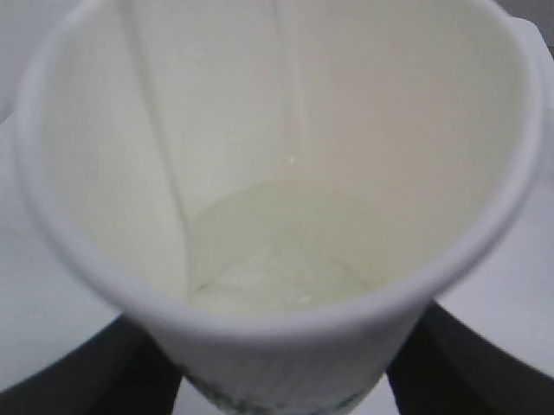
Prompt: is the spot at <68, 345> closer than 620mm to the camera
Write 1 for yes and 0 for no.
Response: 1

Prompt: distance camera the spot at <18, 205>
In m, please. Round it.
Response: 0.37m

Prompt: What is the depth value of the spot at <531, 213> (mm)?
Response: 330mm

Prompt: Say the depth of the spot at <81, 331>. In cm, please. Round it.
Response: 28cm

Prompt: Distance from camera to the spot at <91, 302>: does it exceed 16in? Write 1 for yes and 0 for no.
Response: 0

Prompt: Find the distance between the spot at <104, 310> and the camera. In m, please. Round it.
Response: 0.29m

